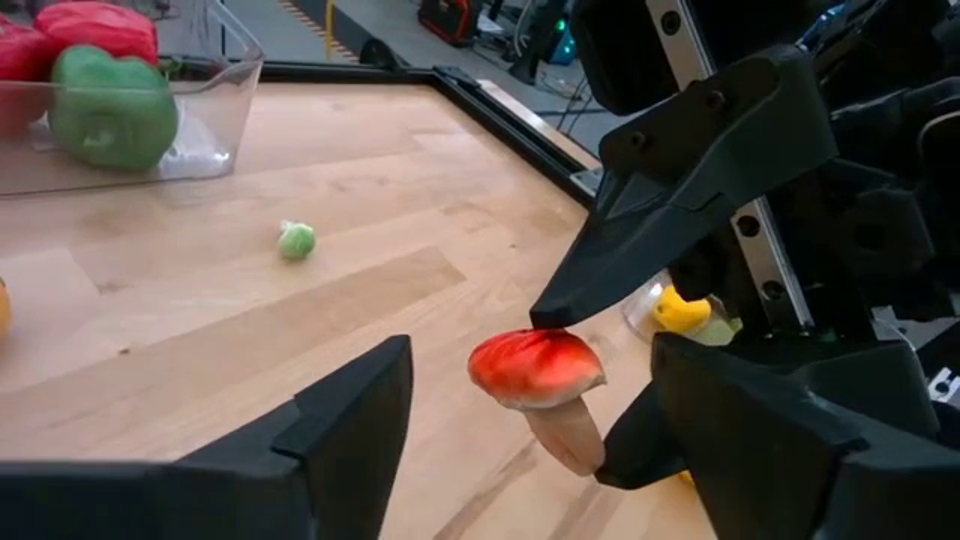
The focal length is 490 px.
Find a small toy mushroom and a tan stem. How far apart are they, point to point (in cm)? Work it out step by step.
Small toy mushroom: pixel (534, 368), depth ≈ 8.9 cm
Tan stem: pixel (561, 425), depth ≈ 9.4 cm
Difference in the image plane ≈ 1.3 cm
Depth difference = 9.4 − 8.9 = 0.5 cm
Straight-line distance = √(difference in the image plane² + depth difference²) = √(1.3² + 0.5²) = 1.4 cm
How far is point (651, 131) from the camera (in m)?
0.136
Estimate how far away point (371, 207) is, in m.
0.472
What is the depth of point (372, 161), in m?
0.539
